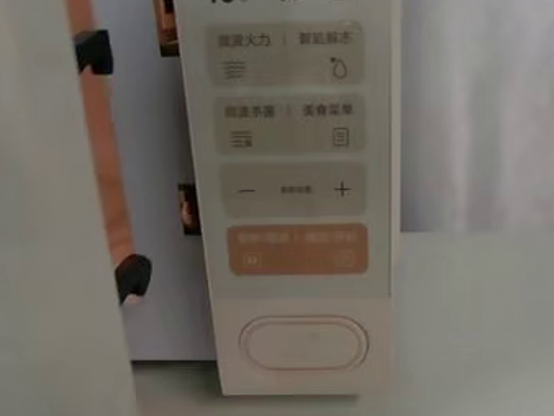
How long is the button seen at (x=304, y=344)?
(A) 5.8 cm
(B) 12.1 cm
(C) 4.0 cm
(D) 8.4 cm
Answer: A
